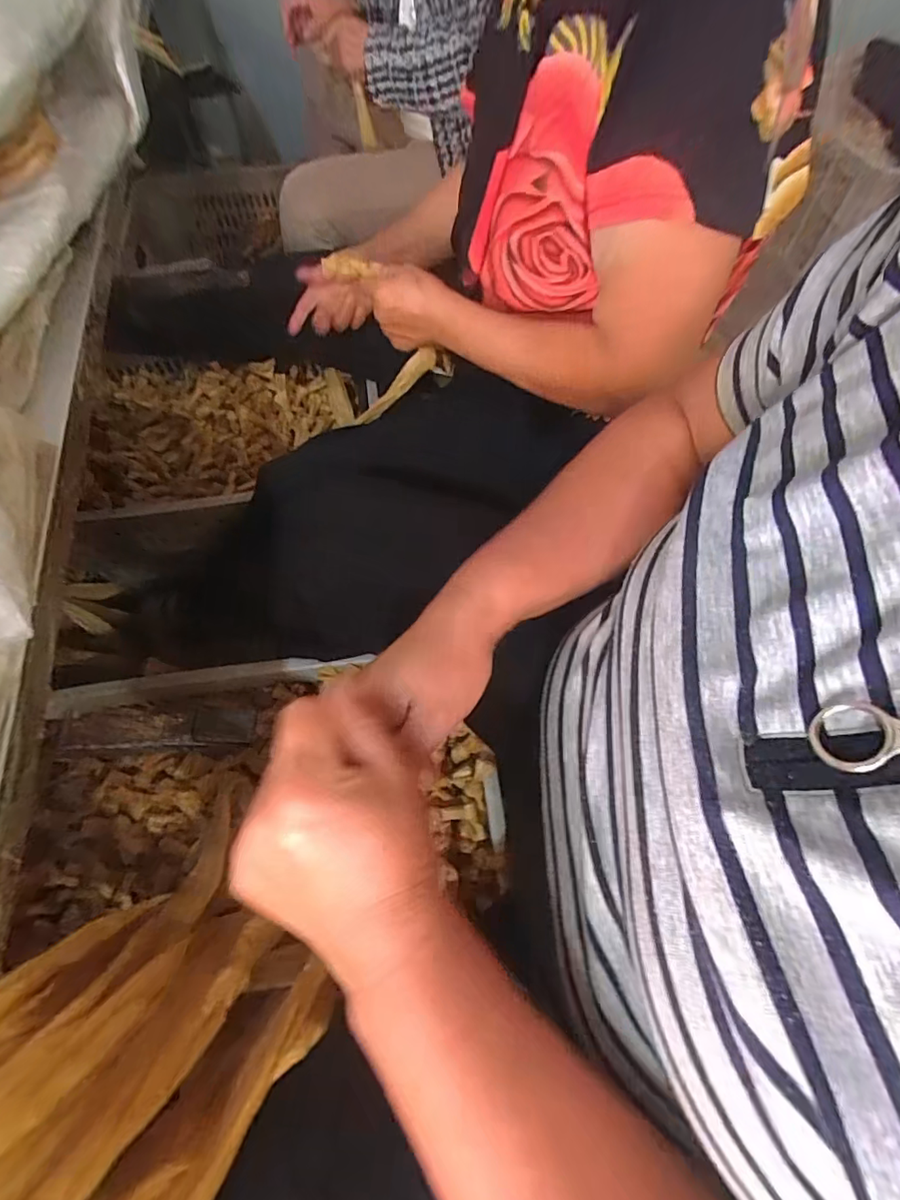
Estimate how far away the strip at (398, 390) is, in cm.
65.0
